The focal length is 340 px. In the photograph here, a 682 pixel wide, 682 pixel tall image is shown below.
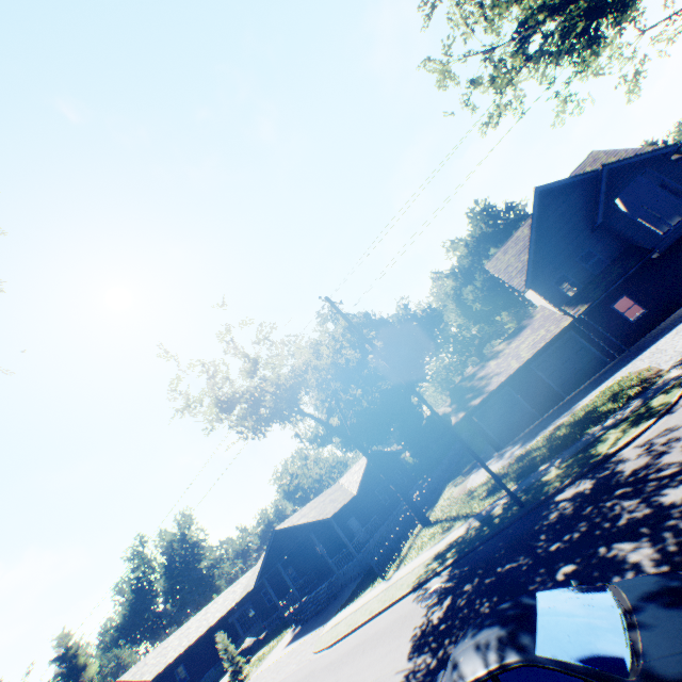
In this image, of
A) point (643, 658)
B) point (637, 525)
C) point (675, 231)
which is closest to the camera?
point (643, 658)

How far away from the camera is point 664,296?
2045 cm

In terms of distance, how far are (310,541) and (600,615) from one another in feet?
111

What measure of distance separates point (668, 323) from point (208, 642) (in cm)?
5358

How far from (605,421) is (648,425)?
3.18 metres

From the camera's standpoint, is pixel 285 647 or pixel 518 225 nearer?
pixel 285 647

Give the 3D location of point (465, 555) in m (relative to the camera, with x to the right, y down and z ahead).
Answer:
(4.87, 8.42, 13.37)

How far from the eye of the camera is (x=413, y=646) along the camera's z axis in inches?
410

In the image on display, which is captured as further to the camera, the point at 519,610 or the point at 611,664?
the point at 519,610

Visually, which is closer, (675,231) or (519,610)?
(519,610)

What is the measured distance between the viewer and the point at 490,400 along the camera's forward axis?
2530cm

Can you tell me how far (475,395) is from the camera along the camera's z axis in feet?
84.2

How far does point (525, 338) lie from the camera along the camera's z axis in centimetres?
2555

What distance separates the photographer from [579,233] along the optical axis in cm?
2248

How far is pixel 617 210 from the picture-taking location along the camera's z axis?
20578 mm

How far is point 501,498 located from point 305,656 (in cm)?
1367

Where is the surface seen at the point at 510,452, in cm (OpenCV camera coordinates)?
(1093, 716, 2194)

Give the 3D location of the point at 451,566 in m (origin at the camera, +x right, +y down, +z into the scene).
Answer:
(4.39, 8.97, 13.57)

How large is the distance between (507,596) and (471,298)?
5061cm

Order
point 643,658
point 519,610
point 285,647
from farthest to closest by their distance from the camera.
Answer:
1. point 285,647
2. point 519,610
3. point 643,658

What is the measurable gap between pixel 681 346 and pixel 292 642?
2906cm

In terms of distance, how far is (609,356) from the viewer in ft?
71.6

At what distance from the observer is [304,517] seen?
28453mm
